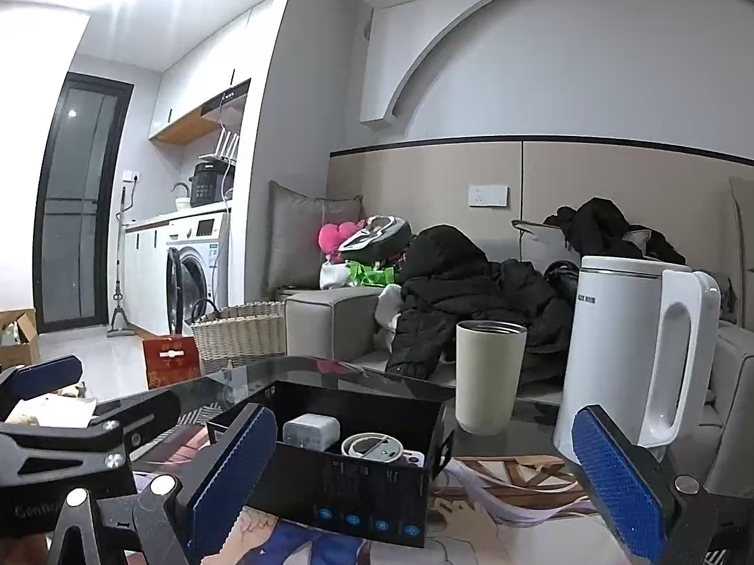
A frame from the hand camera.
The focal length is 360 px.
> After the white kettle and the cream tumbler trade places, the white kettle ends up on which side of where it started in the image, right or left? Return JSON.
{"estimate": "left"}
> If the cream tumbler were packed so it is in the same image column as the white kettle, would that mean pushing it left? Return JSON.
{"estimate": "no"}
